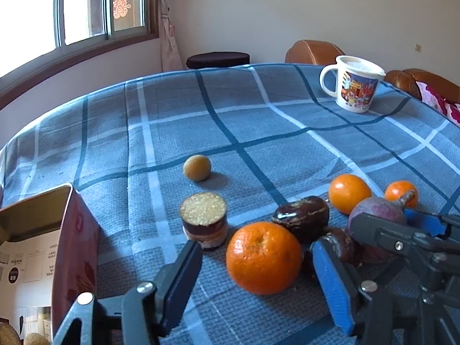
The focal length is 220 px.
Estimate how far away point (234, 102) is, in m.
0.346
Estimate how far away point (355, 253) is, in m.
0.126
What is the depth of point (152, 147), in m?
0.252
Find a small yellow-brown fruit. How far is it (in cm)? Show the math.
Position in the image: (196, 168)
Edge pixels: (182, 168), (211, 168)
Apparent span = 211 - 182 = 29 px
Real span ≈ 2.8 cm
Distance = focal length * real span / apparent span = 220 * 2.8 / 29 = 21.2 cm
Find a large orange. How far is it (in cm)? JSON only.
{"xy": [264, 257], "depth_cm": 11.8}
